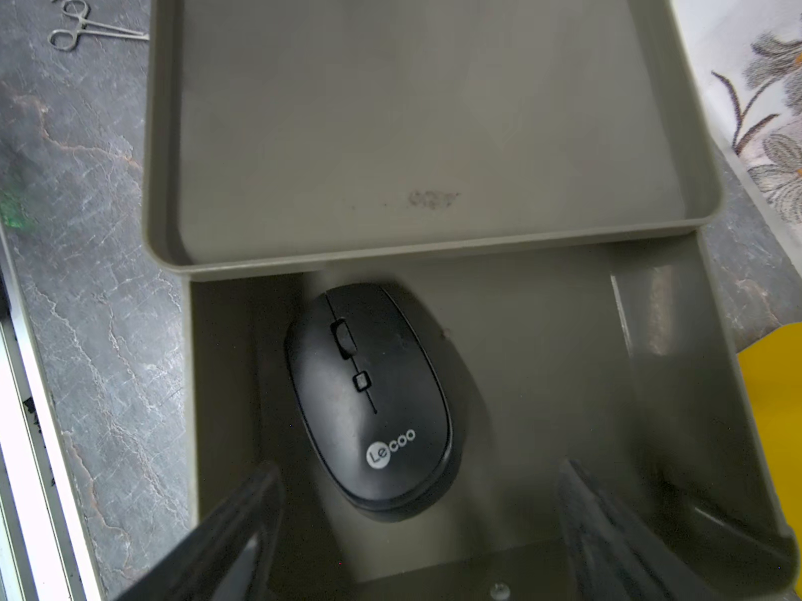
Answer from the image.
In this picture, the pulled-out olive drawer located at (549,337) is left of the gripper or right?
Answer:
Going by the photo, right.
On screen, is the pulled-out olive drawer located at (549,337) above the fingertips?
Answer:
Yes.
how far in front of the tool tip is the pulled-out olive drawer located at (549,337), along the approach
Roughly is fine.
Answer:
The pulled-out olive drawer located at (549,337): 8 cm.
